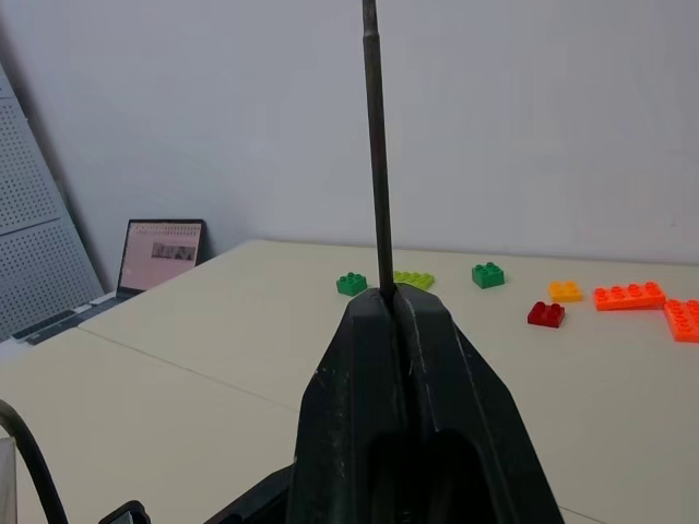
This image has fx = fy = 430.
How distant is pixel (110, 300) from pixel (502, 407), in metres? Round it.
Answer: About 1.28 m
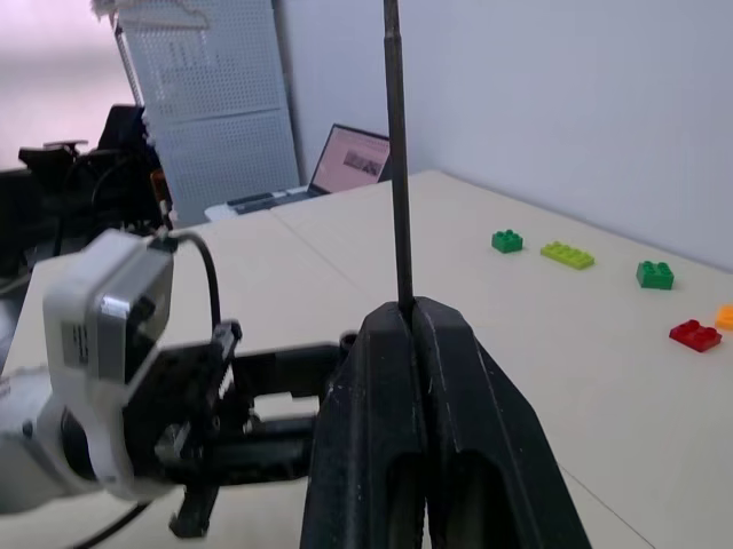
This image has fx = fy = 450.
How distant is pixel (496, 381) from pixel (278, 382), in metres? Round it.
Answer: About 0.18 m
